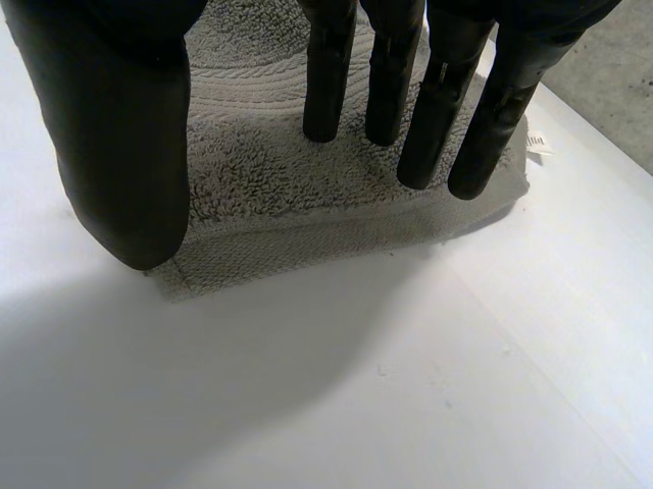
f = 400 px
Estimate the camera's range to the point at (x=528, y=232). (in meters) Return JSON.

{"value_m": 0.22}

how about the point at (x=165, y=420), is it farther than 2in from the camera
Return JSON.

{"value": true}

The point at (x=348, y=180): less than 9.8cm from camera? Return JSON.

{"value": false}

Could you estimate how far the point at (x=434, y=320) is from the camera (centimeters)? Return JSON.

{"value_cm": 15}

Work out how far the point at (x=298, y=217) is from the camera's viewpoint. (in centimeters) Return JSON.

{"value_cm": 14}

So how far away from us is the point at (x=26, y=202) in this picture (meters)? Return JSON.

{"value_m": 0.11}

